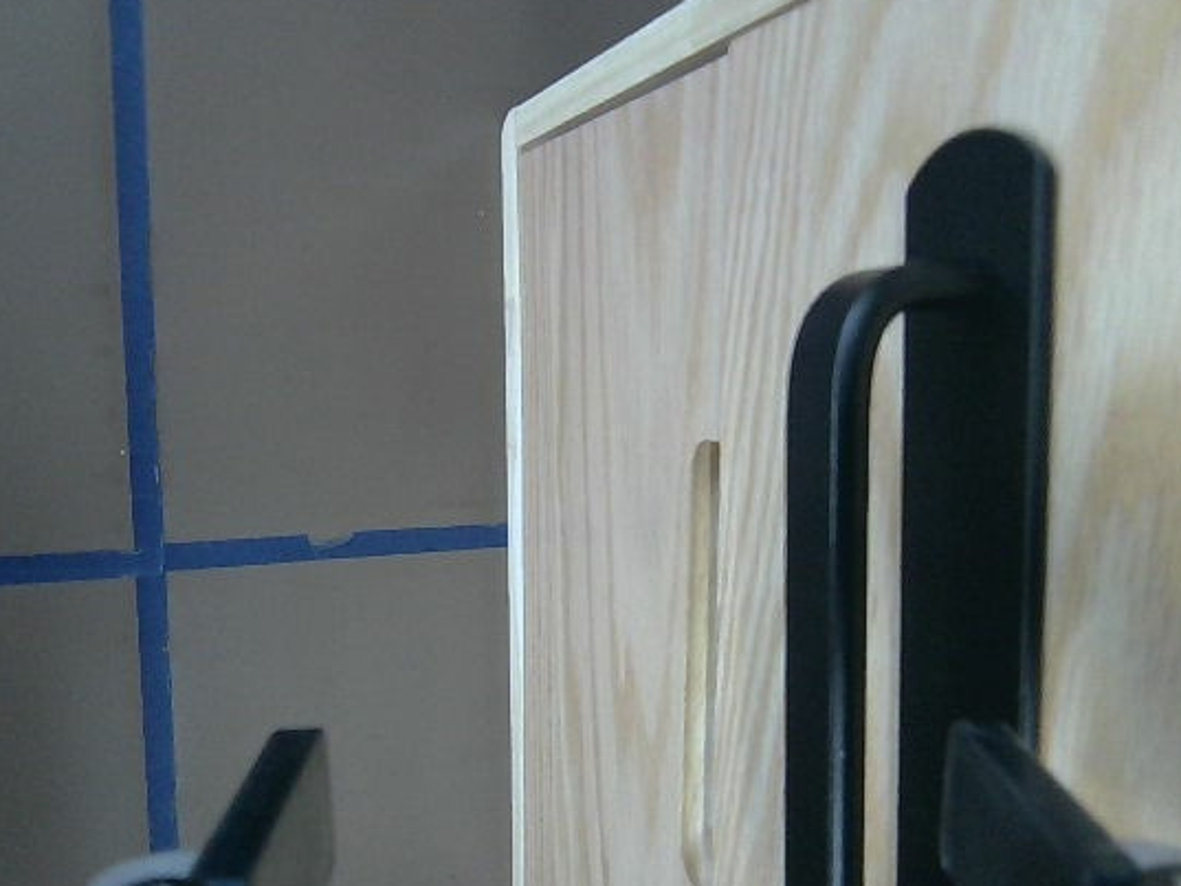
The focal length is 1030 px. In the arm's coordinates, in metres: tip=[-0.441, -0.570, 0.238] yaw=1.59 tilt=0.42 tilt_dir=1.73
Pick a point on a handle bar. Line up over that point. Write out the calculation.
Handle bar: pixel (830, 647)
Where the gripper would land: (348, 532)
Error right in the picture ≈ 0.024 m
Error up in the picture ≈ 0.019 m (measured in the arm's xy plane; from this camera angle, the point appears below the landing spot)
Picture right, in the arm's axes = (cos(yaw), sin(yaw)) = (cos(1.59), sin(1.59)) = (-0.019, 1.000)
Picture up, in the arm's axes = (-sin(yaw), cos(yaw)) = (-1.000, -0.019)
Move = error right · picture right + error up · picture up = 0.024 · (-0.019, 1.000) + 0.019 · (-1.000, -0.019) = (-0.019, 0.024) m
Goal = tip + move = (-0.441, -0.570) + (-0.019, 0.024) = (-0.460, -0.546) m
Distance to move = √((-0.019)² + 0.024²) = 0.031 m
Lined up to begin with (within 0.02 m)? 0.031 ≥ 0.02, so no
